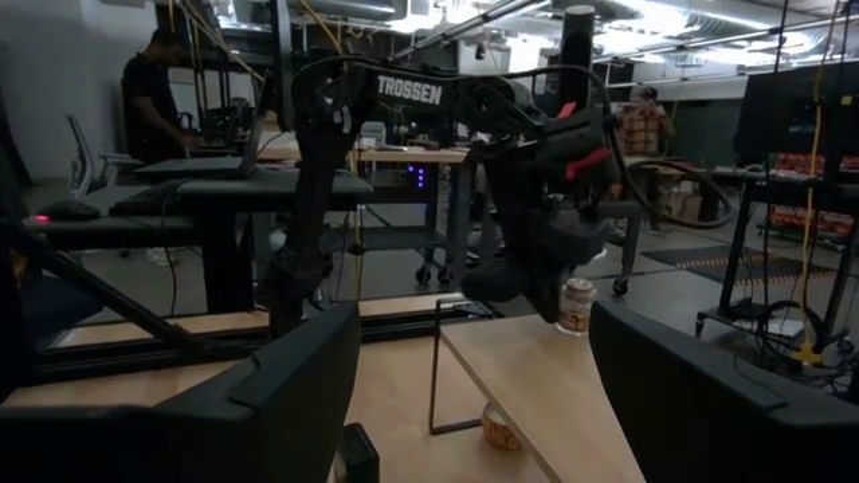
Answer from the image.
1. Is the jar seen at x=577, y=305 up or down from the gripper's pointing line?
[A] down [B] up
A
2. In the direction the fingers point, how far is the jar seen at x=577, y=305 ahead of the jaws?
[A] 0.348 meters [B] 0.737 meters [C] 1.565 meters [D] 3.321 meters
A
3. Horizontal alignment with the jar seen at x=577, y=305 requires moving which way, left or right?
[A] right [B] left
A
